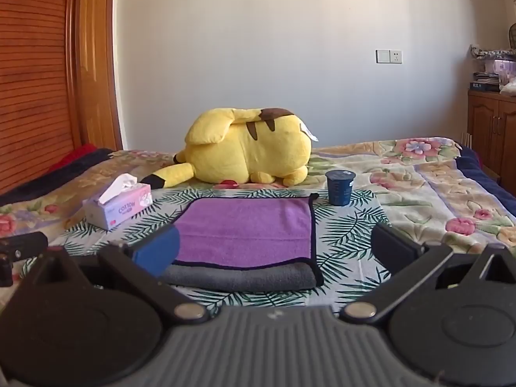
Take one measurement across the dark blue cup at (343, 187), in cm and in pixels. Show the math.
True size: about 5.3 cm
Opposite edges: (327, 187), (352, 187)
Size in pixels = 352 - 327 = 25 px
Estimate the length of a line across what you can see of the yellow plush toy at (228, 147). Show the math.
True size: about 21.5 cm
Opposite edges: (228, 108), (229, 180)
Size in pixels = sqrt((229 - 228)^2 + (180 - 108)^2) = 72 px
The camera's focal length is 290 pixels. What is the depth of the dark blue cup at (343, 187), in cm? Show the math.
Depth = focal length * true size / size in pixels = 290 * 5.3 / 25 = 61.5 cm
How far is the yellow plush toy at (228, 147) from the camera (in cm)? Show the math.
Depth = focal length * true size / size in pixels = 290 * 21.5 / 72 = 86.6 cm
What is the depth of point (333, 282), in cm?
37.4
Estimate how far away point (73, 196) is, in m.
0.68
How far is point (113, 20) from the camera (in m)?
1.75
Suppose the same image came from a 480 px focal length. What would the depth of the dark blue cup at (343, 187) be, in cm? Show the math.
Depth = focal length * true size / size in pixels = 480 * 5.3 / 25 = 101.8 cm
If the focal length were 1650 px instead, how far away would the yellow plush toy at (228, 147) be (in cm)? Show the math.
Depth = focal length * true size / size in pixels = 1650 * 21.5 / 72 = 492.7 cm
